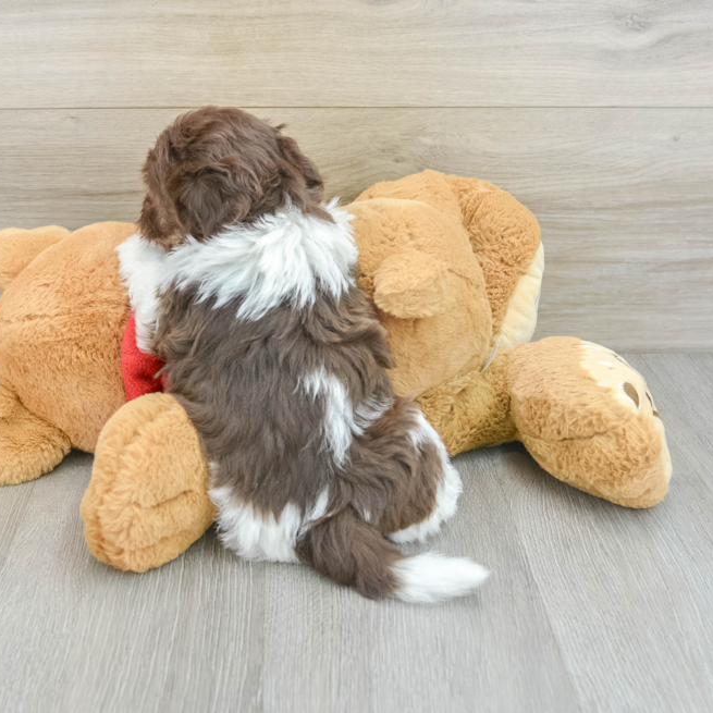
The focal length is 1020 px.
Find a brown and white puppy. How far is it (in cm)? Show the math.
Location: (284, 364)
Edges: (175, 120), (393, 594)
Apparent size = √((393 - 175)² + (594 - 120)²) = 522 px
Physical size ≈ 28.3 cm
Depth = focal length × physical size / apparent size = 1020 × 28.3 / 522 = 55.3 cm
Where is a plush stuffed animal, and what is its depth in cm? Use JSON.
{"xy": [429, 323], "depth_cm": 58.9}
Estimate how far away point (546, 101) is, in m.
0.684
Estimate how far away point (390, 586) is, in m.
0.544
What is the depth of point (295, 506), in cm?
55.4
